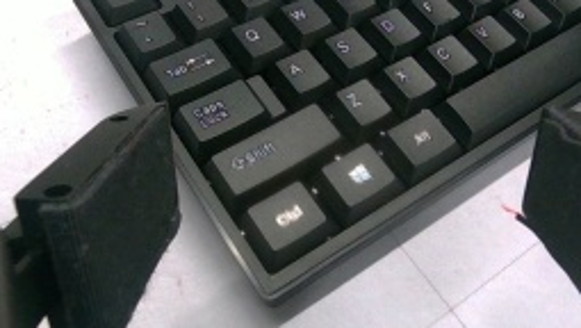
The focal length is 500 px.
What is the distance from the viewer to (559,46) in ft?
0.558

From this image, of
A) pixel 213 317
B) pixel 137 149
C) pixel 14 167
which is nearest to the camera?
pixel 137 149

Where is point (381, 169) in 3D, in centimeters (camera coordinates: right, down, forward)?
(2.6, 0.2, 14.0)

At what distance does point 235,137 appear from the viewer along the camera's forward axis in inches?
5.75

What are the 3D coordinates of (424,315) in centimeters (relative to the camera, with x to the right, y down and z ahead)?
(3.8, 4.3, 13.7)

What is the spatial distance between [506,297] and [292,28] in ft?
0.353

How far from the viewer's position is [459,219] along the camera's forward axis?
153mm

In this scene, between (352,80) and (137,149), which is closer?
(137,149)

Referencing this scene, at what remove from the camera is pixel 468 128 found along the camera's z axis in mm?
150

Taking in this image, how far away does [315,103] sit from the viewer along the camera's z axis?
0.508 ft

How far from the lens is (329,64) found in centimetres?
16.2

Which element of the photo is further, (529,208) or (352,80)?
(352,80)

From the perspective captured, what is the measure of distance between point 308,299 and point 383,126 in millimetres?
56

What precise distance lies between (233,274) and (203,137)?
0.130 feet

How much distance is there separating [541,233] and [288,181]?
0.225ft

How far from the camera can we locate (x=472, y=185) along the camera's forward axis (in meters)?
0.160

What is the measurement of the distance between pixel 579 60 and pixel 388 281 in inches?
4.12

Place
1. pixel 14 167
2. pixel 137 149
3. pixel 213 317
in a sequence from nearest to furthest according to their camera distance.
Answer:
pixel 137 149, pixel 213 317, pixel 14 167

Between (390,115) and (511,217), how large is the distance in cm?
5.2

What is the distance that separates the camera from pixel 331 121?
0.152 m

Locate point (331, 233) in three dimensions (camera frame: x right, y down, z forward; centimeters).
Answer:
(1.1, 1.9, 13.3)

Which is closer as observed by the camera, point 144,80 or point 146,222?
point 146,222

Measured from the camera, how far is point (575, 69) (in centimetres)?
16.6
